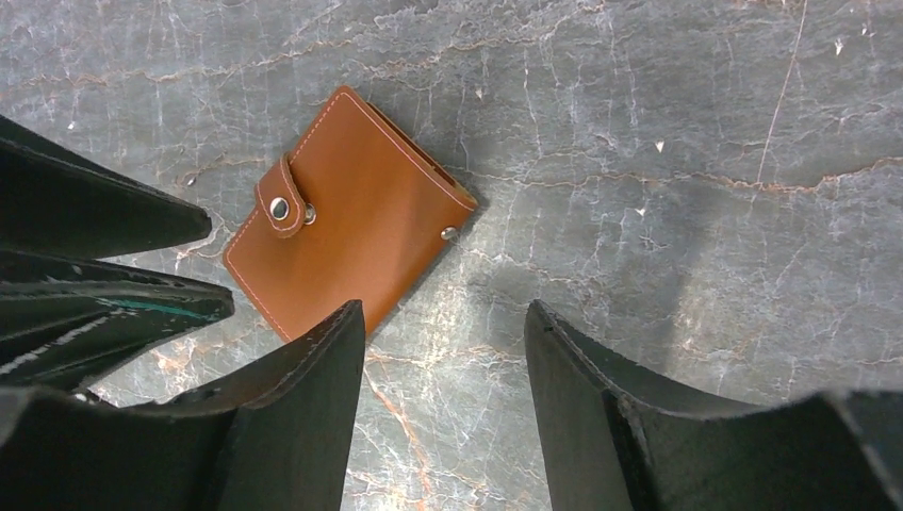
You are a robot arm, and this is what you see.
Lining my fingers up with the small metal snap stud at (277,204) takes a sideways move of 2.9in to the left.
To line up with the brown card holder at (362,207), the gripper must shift left.
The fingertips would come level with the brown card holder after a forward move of 2.2in.
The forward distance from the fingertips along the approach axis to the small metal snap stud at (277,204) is 2.5in.
